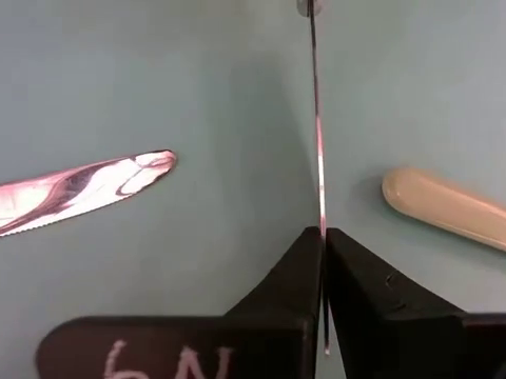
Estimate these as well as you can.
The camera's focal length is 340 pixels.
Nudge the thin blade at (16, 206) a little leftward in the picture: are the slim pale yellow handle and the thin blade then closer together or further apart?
Further apart
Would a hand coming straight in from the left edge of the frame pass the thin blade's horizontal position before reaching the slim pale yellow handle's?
Yes
